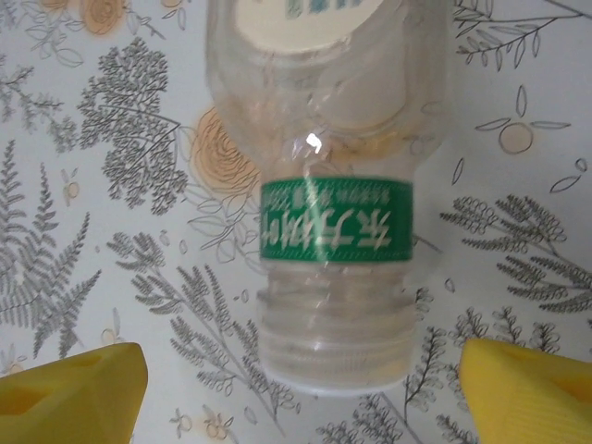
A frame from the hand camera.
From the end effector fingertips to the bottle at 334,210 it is 41 millimetres.
